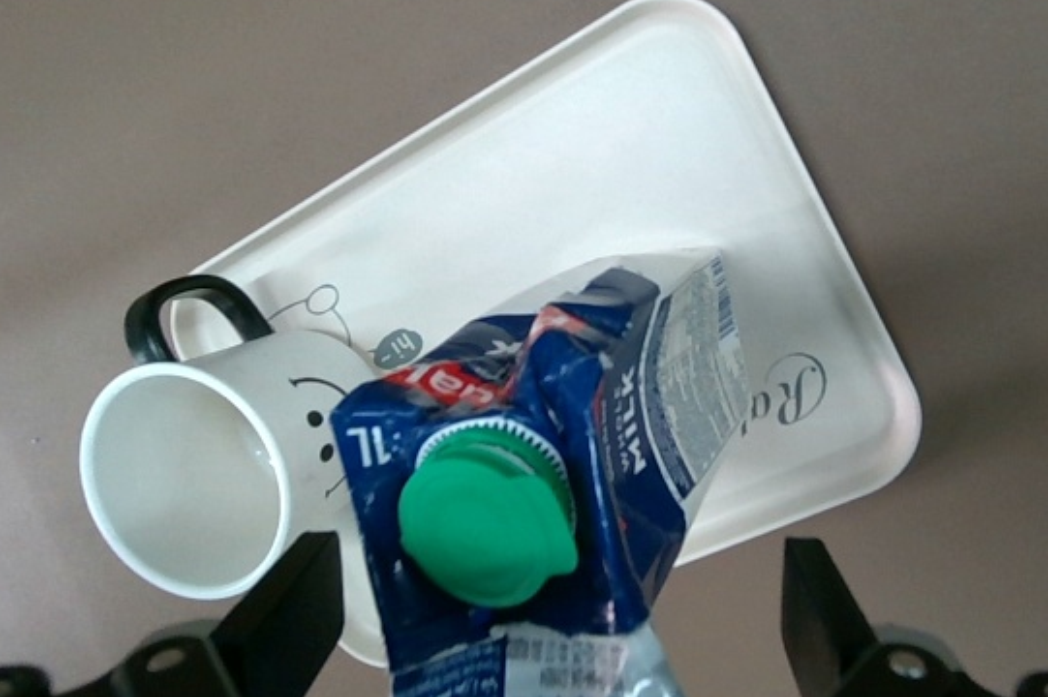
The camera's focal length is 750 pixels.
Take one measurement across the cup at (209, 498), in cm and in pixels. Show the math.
Real span ≈ 11.1 cm
Edges: (174, 591), (274, 331)
Span in pixels = √((274 − 174)² + (591 − 331)²) = 279 px
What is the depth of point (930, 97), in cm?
28.7
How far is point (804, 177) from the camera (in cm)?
29.5
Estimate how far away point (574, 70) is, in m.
0.313
